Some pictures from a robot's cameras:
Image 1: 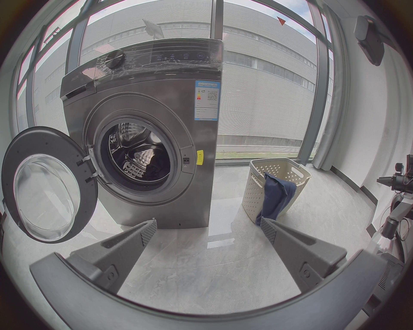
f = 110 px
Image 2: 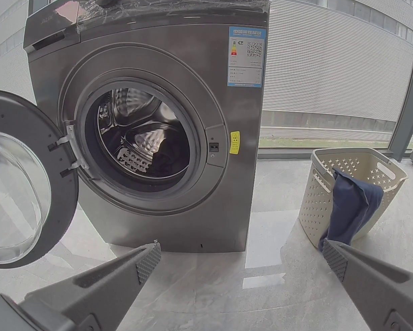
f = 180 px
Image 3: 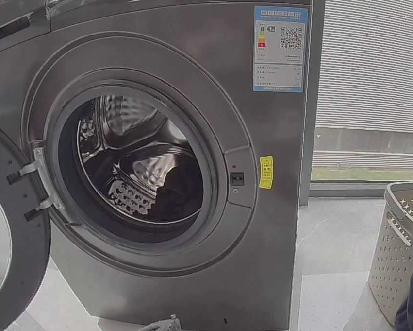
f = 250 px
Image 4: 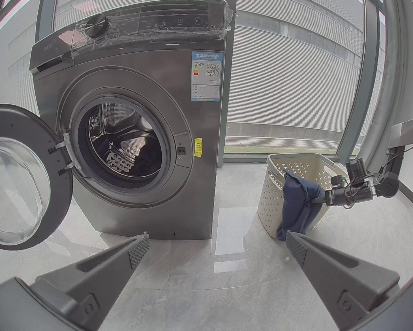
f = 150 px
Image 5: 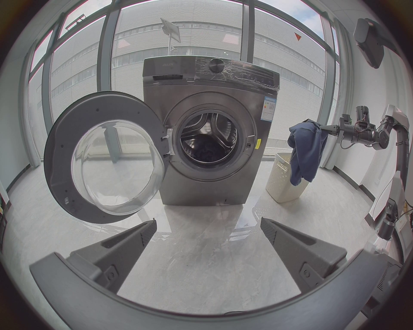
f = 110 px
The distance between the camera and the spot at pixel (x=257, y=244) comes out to 52.6 cm.
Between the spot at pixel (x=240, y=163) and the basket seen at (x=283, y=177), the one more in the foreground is the spot at pixel (x=240, y=163).
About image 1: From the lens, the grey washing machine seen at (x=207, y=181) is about 42.4 cm away.
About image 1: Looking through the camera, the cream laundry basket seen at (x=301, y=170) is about 60.9 cm away.
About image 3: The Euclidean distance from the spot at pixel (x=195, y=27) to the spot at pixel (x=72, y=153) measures 35.5 cm.
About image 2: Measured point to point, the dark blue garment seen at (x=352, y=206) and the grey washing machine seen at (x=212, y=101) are 46.3 cm apart.
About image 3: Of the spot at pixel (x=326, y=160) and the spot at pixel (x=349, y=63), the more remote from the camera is the spot at pixel (x=326, y=160).
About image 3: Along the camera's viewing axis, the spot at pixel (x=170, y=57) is 34.4 cm out.
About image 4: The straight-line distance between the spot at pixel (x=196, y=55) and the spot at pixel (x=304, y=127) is 134.0 cm.
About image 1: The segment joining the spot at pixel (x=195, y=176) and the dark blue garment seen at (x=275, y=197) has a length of 36.3 cm.
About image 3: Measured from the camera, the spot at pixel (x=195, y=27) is 31.6 cm away.
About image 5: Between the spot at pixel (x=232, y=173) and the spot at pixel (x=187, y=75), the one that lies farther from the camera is the spot at pixel (x=232, y=173).
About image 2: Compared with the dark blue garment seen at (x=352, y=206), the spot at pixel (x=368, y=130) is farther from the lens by 70.7 cm.
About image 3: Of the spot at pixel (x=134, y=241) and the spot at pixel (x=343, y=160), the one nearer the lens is the spot at pixel (x=134, y=241).
